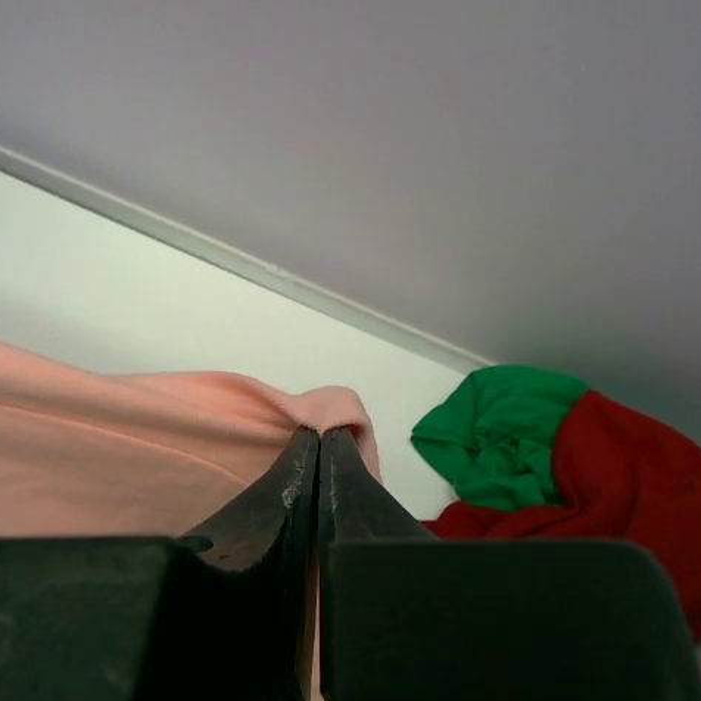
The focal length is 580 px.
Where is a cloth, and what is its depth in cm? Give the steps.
Location: (488, 438)
Edges: (427, 415), (551, 447)
Span in the image = sqrt((551 - 427)**2 + (447 - 415)**2) = 128 px
True span ~ 13.1 cm
Depth = focal length * true span / span in the image = 580 * 13.1 / 128 = 59.4 cm
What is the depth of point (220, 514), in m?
0.089
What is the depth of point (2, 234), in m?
0.716
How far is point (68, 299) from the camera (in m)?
0.677
